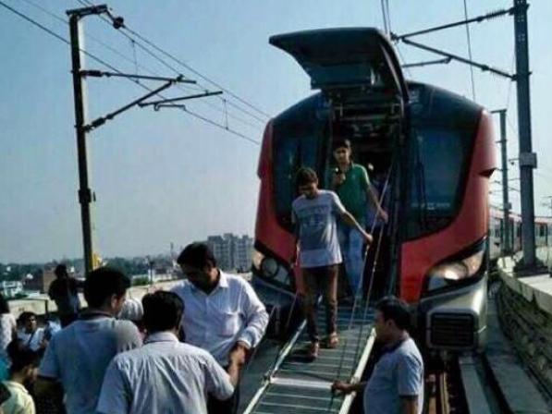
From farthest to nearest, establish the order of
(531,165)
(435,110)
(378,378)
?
1. (531,165)
2. (435,110)
3. (378,378)

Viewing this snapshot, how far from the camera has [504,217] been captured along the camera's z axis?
24.6 meters

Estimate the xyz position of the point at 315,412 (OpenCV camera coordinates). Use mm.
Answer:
(279, 1444, 4865)

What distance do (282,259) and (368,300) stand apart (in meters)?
0.98

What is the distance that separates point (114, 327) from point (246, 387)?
8.43ft

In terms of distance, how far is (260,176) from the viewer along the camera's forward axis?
7563 millimetres

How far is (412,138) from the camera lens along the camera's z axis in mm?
7049

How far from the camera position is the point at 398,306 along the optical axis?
149 inches

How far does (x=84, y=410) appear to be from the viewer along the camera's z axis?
3.22 meters

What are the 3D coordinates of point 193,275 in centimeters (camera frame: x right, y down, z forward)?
(-47, 39, 399)

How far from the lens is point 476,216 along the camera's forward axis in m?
6.73

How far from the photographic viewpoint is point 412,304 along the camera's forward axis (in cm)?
648

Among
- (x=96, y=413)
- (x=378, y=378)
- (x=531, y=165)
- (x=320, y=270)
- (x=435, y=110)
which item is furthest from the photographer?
(x=531, y=165)

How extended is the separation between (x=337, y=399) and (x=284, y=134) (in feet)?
10.9

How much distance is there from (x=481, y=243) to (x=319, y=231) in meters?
1.90

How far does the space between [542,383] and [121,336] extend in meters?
5.03

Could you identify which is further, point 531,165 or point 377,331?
point 531,165

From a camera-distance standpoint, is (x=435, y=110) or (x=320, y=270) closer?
(x=320, y=270)

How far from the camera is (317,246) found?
19.0ft

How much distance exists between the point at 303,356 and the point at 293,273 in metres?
1.32

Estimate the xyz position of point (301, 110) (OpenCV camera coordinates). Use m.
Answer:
(0.28, -1.03, 7.43)

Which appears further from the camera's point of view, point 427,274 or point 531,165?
point 531,165

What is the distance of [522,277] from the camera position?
31.0ft
